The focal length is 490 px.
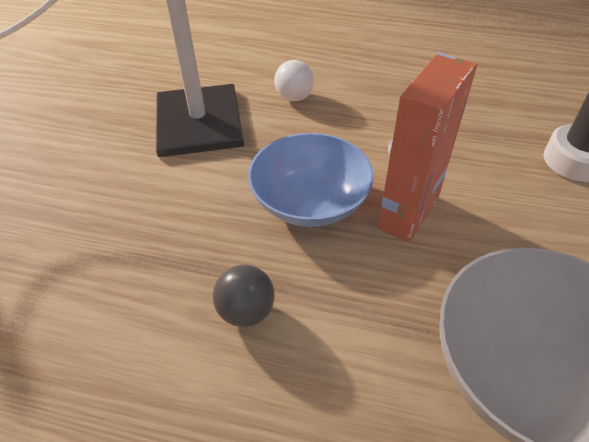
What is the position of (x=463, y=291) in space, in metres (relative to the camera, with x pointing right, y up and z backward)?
(0.148, -0.062, -0.433)

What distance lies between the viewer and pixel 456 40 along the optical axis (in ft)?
2.653

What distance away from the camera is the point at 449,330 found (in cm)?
41.8

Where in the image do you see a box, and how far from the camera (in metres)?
(423,143), 0.431 metres

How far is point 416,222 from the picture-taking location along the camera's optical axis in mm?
509

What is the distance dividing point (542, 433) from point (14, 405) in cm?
43.4

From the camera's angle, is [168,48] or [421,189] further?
[168,48]

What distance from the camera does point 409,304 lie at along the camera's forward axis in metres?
0.478

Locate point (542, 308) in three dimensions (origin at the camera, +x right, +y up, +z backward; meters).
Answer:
(0.227, -0.080, -0.451)

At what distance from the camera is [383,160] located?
2.021 ft

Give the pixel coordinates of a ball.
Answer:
(243,296)

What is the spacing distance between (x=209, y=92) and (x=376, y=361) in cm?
44.2

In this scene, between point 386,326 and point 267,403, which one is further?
point 386,326

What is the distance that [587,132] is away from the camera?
1.812ft

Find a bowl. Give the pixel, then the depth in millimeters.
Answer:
(310, 179), 590 millimeters

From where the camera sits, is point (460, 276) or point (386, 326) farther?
point (386, 326)

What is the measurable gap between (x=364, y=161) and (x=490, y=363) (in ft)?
0.805

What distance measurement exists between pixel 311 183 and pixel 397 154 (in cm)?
15.0

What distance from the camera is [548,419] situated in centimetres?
39.9

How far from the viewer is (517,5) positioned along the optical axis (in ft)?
2.903
